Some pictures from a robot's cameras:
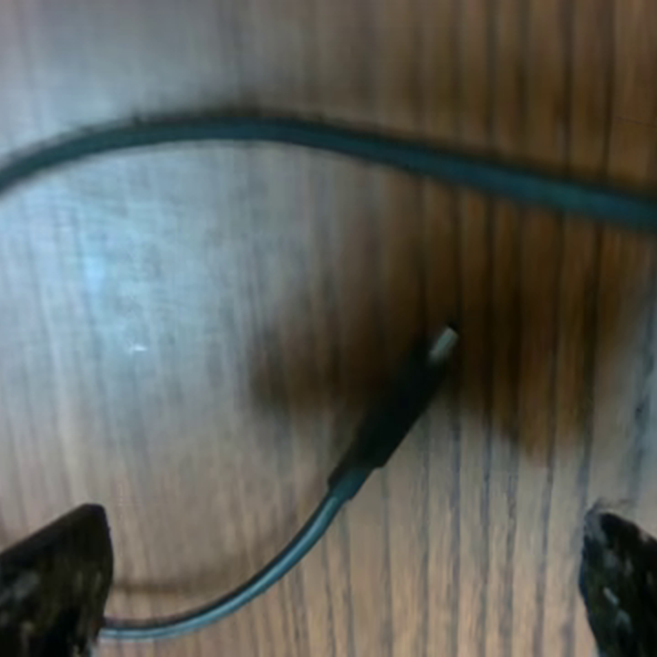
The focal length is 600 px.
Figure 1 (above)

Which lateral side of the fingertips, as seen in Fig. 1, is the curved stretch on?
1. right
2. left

1. right

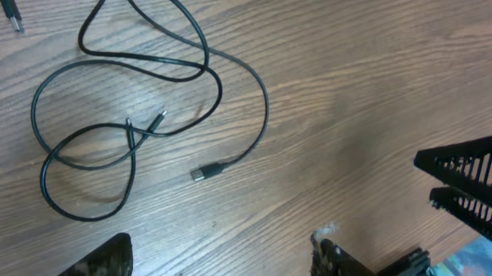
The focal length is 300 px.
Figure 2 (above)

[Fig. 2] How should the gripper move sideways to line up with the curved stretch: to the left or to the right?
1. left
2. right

1. left

